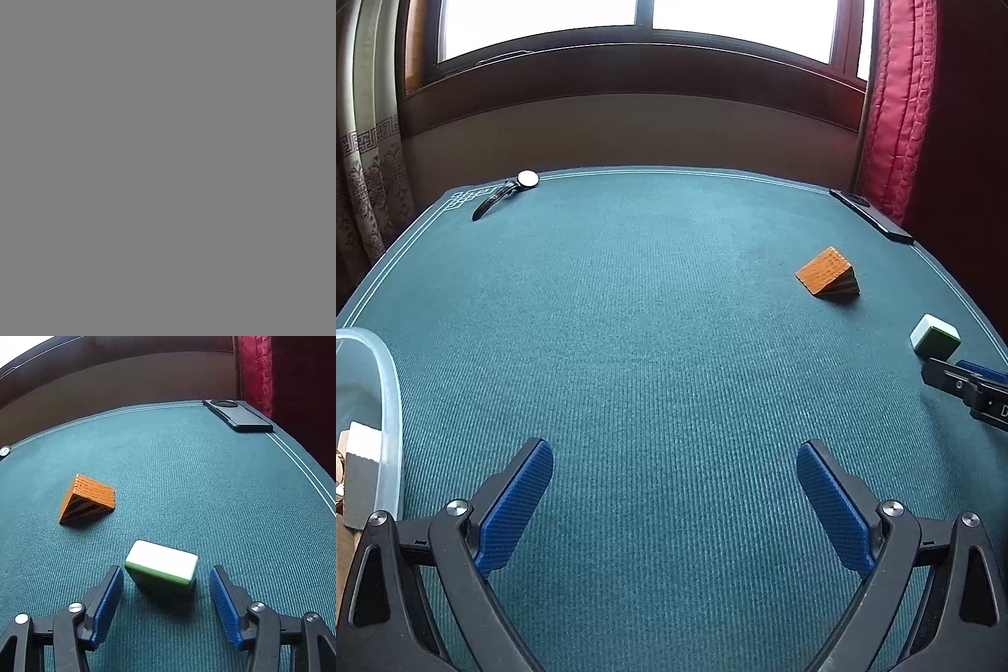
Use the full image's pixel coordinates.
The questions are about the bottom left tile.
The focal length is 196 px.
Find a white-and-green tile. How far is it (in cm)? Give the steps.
Pixel: (161, 565)
Opposite edges: (125, 560), (195, 578)
Apparent span = sqrt((195 - 125)^2 + (578 - 560)^2) = 72 px
True span: about 4.1 cm
Depth = focal length * true span / apparent span = 196 * 4.1 / 72 = 11.2 cm
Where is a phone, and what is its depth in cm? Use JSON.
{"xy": [238, 415], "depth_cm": 29.8}
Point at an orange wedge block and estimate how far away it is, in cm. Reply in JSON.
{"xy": [86, 500], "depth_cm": 16.1}
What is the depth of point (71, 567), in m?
0.141
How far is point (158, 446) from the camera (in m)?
0.248
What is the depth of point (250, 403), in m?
0.395
